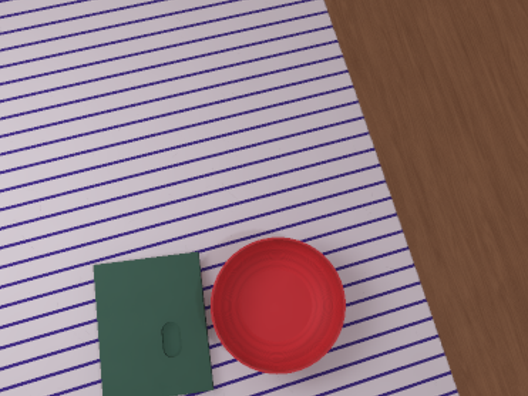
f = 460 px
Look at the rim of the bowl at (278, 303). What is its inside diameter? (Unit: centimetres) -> 14 centimetres
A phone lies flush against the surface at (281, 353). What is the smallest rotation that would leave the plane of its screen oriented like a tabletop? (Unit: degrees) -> 36 deg
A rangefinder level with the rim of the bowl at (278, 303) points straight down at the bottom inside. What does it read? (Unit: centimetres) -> 4 centimetres
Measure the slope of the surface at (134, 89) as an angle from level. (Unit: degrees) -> 0 deg
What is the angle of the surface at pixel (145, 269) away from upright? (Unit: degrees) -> 90 deg
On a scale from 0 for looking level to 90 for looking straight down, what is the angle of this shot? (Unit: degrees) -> 75 deg
